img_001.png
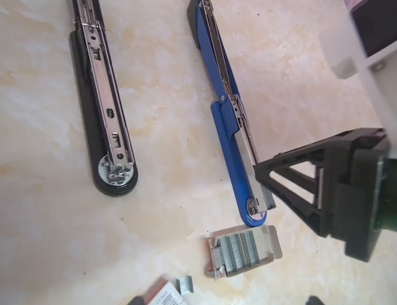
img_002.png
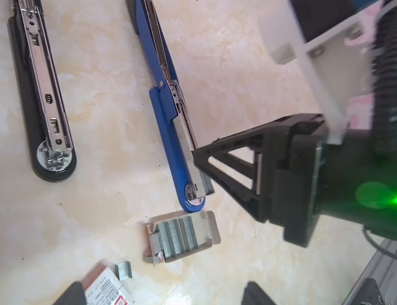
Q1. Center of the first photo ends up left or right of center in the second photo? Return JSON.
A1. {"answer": "left"}

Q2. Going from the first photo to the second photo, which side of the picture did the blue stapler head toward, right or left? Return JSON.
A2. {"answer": "left"}

